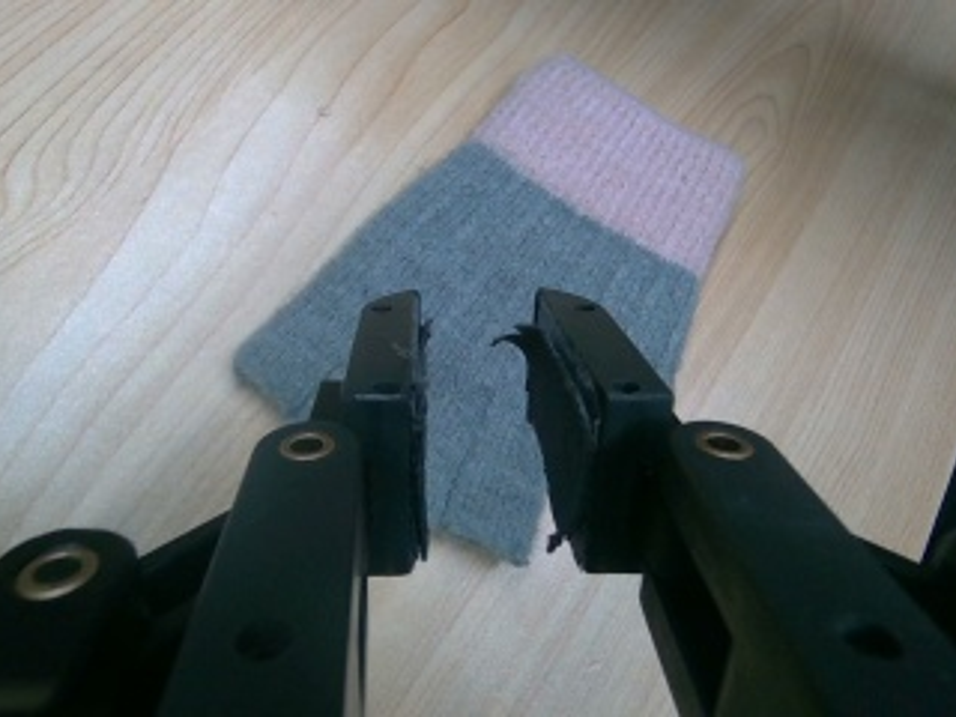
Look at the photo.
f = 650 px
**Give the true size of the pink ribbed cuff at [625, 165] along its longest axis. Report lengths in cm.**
Maybe 8.9 centimeters.

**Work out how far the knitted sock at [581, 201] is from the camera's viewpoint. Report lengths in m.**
Around 0.214 meters.

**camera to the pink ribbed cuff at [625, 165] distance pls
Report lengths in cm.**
Somewhere near 22.5 centimeters.

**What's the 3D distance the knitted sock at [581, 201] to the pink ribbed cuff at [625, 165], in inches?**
Somewhere around 1.0 inches.

